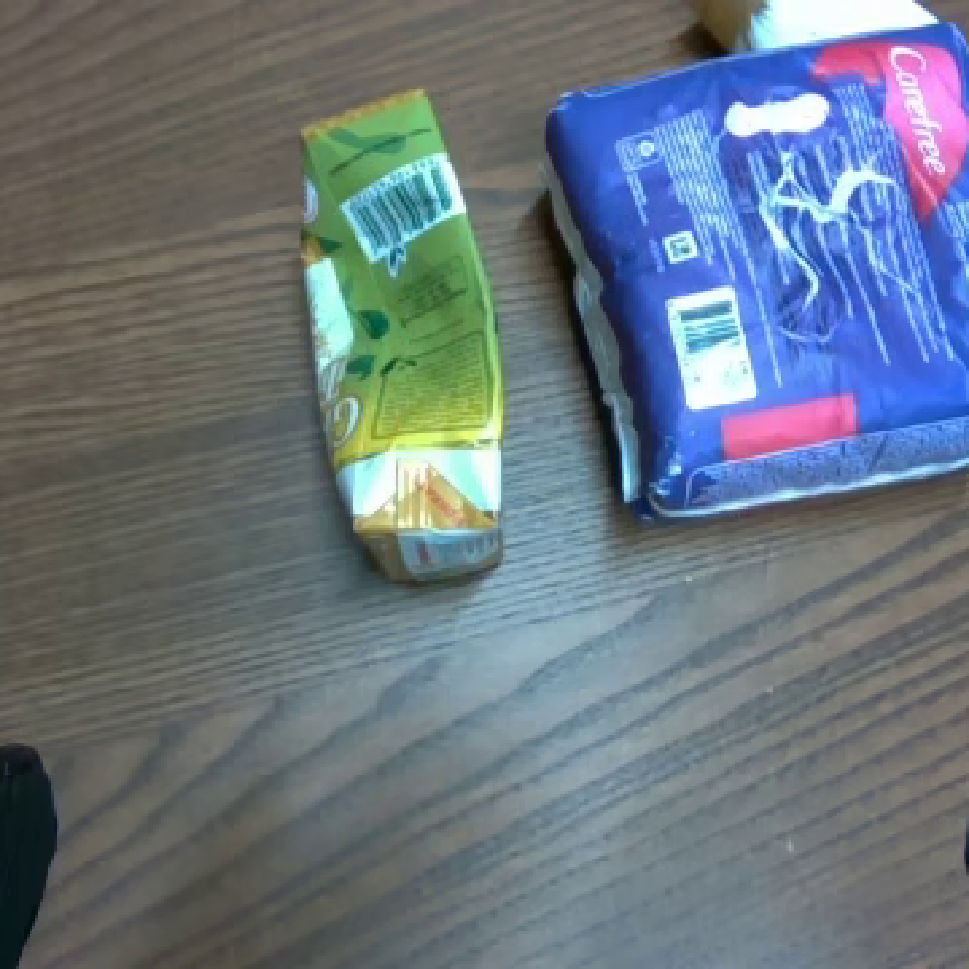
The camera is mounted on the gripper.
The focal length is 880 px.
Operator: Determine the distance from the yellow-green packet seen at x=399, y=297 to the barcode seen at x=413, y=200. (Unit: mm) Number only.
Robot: 27
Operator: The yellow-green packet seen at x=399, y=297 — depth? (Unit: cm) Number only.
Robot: 25.0
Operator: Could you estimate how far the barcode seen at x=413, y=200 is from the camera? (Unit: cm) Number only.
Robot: 24.3
